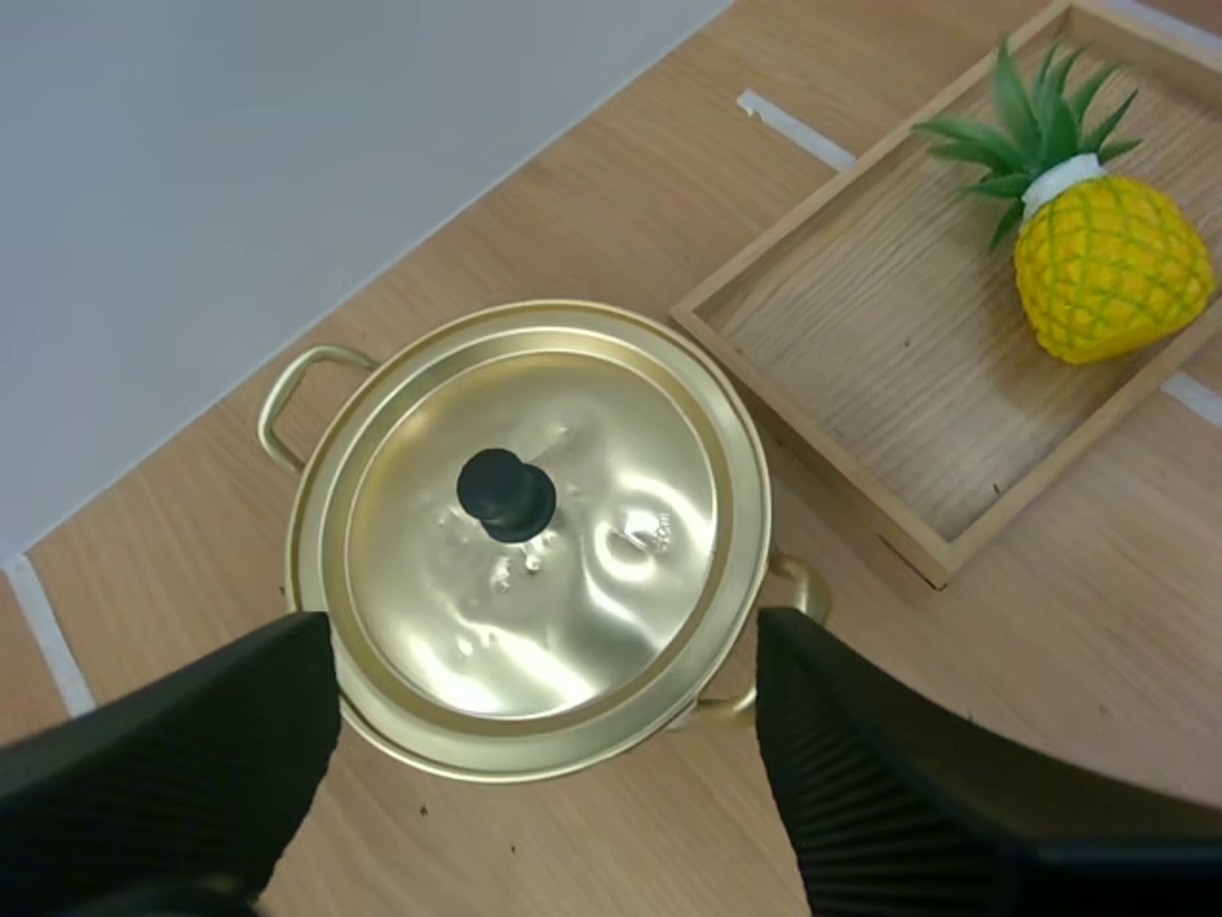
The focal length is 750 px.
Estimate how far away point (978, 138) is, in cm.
30.6
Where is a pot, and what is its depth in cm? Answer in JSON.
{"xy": [310, 575], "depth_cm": 25.8}
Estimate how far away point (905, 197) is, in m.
0.35
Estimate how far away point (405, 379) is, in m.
0.28
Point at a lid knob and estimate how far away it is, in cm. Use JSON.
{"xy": [505, 493], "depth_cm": 22.7}
